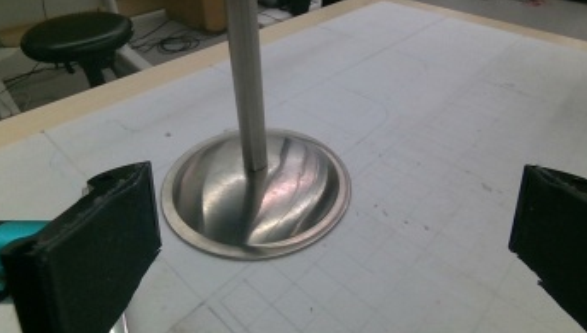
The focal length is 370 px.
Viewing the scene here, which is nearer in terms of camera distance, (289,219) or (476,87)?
(289,219)

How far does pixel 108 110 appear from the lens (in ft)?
1.27

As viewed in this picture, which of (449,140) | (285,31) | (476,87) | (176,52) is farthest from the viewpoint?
(176,52)

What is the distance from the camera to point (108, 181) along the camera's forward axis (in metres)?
0.07

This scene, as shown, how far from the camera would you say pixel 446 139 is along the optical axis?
350 mm

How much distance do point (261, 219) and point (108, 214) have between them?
20.2 cm

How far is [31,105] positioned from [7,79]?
1.156ft

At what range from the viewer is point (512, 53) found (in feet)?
1.66

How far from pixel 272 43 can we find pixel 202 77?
0.13 metres

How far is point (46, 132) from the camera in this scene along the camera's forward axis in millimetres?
356

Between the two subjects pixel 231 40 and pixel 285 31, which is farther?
pixel 285 31

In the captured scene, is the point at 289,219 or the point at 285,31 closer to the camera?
the point at 289,219

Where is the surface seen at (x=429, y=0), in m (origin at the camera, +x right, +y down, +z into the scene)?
(1.085, -1.324, 2.902)

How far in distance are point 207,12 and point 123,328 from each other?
2.28 meters

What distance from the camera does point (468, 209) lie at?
0.917ft

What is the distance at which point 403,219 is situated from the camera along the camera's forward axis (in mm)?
273

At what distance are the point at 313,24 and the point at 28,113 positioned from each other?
412 millimetres

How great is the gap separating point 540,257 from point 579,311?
0.040 ft

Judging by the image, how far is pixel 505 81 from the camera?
44.2cm

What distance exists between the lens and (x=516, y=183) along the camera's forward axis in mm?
301

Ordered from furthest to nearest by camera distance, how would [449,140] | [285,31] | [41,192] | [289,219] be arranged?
[285,31], [449,140], [41,192], [289,219]

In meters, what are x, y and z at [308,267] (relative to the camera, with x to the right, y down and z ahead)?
(0.009, 0.065, 0.241)

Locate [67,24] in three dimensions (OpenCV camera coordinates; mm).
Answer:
(-707, -444, 1147)
